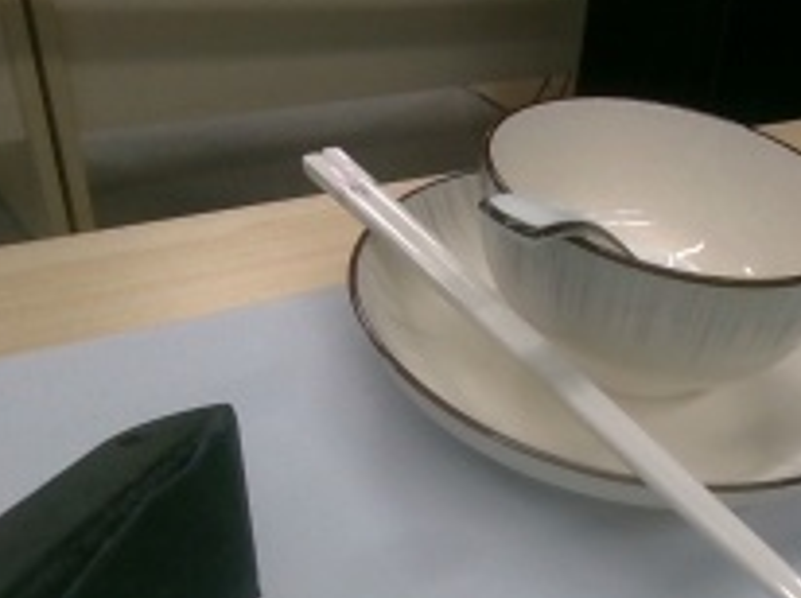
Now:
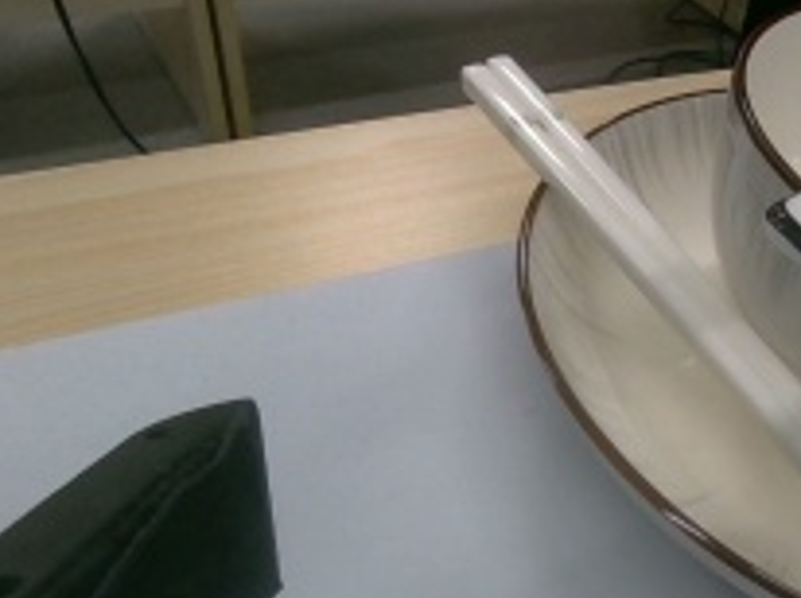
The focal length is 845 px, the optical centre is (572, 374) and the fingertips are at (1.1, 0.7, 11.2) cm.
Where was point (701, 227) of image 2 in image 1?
[479, 251]
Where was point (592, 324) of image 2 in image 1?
[409, 326]
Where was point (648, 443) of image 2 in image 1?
[458, 398]
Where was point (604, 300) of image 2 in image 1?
[416, 310]
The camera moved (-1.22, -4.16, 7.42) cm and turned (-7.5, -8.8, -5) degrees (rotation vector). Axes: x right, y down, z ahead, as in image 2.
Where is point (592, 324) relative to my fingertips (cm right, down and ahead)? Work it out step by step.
In image 1: (409, 326)
Lens distortion: small
Without the rotation = (409, 326) rotated by (7.5, 8.8, 5) degrees = (549, 207)
Shift in y = 207 - 324 = -117 px
Pixels from centre = 207 - 374 = -167 px
Depth = (focal length · move down - pixels from centre · move ahead) / shift = (845 · (-4.16) - (-167) · 7.42) / (-117) = (-3515.2 - (-1239.14)) / (-117) = -2276.06 / (-117) = 19.5 cm
Right of the camera = (x - centre x) · depth / focal length = (592 - 572) · 19.5 / 845 = 0.5 cm
Down from the camera = (y - centre y) · depth / focal length = (324 - 374) · 19.5 / 845 = -1.2 cm
From the fingertips = (right, down, depth) - fingertips = (0.5, -1.2, 19.5) - (1.1, 0.7, 11.2) = (-0.6, -1.9, 8.3) cm
Is that point where the fingertips would close? no
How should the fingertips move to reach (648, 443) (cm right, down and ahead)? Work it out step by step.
In image 1: (458, 398)
Lens distortion: small
Without the rotation = (458, 398) rotated by (7.5, 8.8, 5) degrees = (591, 283)
Shift in y = 283 - 443 = -160 px
Pixels from centre = 283 - 374 = -91 px
Depth = (focal length · move down - pixels from centre · move ahead) / shift = (845 · (-4.16) - (-91) · 7.42) / (-160) = (-3515.2 - (-675.22)) / (-160) = -2839.98 / (-160) = 17.7 cm
Right of the camera = (x - centre x) · depth / focal length = (648 - 572) · 17.7 / 845 = 1.6 cm
Down from the camera = (y - centre y) · depth / focal length = (443 - 374) · 17.7 / 845 = 1.4 cm
From the fingertips = (right, down, depth) - fingertips = (1.6, 1.4, 17.7) - (1.1, 0.7, 11.2) = (0.5, 0.7, 6.5) cm
Is that point where the fingertips would close? no
